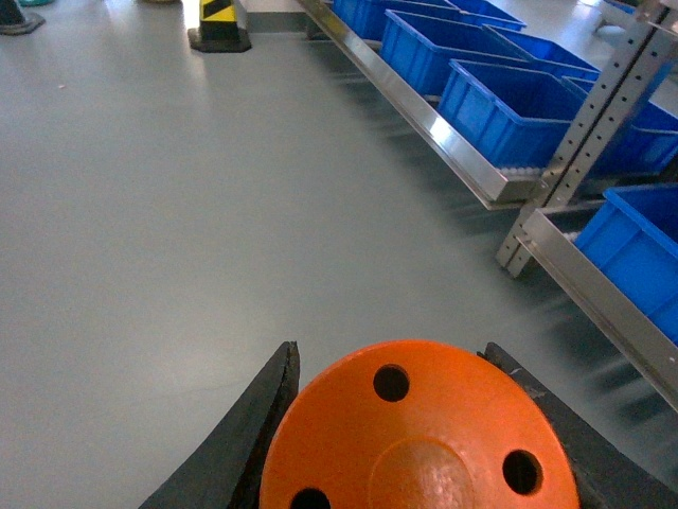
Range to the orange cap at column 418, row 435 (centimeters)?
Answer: Approximately 6.4 centimeters.
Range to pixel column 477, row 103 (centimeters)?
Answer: It's roughly 129.0 centimeters from the lens.
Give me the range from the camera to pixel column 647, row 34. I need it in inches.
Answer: I'd say 35.5 inches.
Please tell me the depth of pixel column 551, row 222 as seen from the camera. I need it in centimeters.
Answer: It's roughly 109.7 centimeters from the lens.
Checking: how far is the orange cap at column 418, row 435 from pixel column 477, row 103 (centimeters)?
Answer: Approximately 138.6 centimeters.
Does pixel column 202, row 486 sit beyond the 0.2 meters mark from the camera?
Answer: Nope
